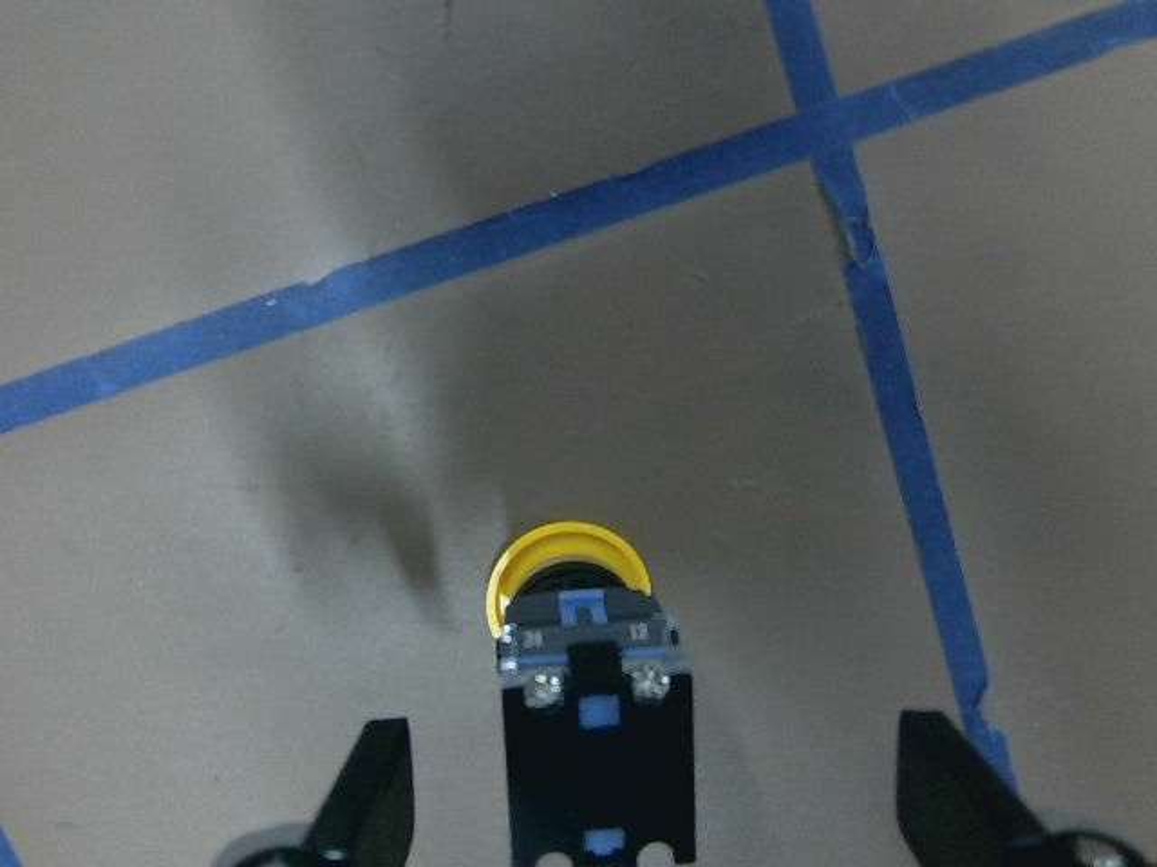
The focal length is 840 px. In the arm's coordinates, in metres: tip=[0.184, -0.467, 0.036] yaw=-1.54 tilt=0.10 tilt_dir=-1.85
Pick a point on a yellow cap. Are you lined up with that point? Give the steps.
Yellow cap: at (548, 546)
Where the gripper would land: (648, 737)
Error right in the image ≈ -0.016 m
Error up in the image ≈ 0.027 m
Image right, in the arm's axes = (cos(yaw), sin(yaw)) = (cos(-1.54), sin(-1.54)) = (0.031, -1.000)
Image up, in the arm's axes = (-sin(yaw), cos(yaw)) = (1.000, 0.031)
Move = error right × image right + error up × image up = -0.016 × (0.031, -1.000) + 0.027 × (1.000, 0.031) = (0.027, 0.017) m
New position = tip + move = (0.184, -0.467) + (0.027, 0.017) = (0.211, -0.450) m
Distance to move = √(0.027² + 0.017²) = 0.032 m
Lined up (within 0.02 m)? 0.032 ≥ 0.02, so no
